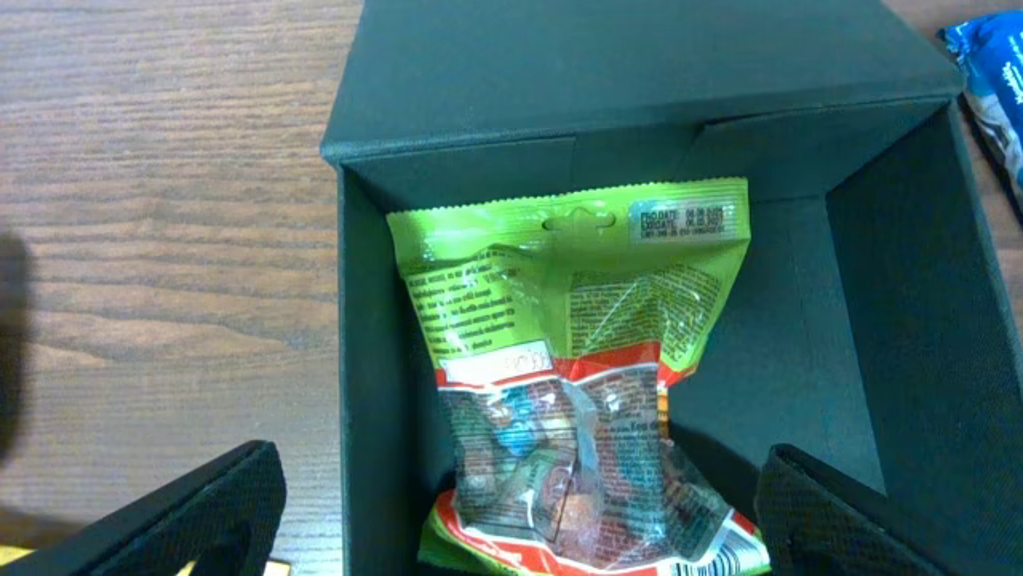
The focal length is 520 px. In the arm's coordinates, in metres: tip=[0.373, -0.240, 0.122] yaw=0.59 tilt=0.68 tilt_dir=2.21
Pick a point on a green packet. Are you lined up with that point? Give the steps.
Green packet: at (569, 285)
Spot straight below the gripper: (524, 436)
Error right in the image ≈ 0.018 m
Error up in the image ≈ 0.055 m
Image right, in the arm's axes = (cos(yaw), sin(yaw)) = (cos(0.59), sin(0.59)) = (0.831, 0.556)
Image up, in the arm's axes = (-sin(yaw), cos(yaw)) = (-0.556, 0.831)
Move = error right × image right + error up × image up = 0.018 × (0.831, 0.556) + 0.055 × (-0.556, 0.831) = (-0.016, 0.056) m
Goal = tip + move = (0.373, -0.240) + (-0.016, 0.056) = (0.357, -0.184) m
Length of the move = √((-0.016)² + 0.056²) = 0.058 m
Lined up (within 0.02 m)? 0.058 ≥ 0.02, so no
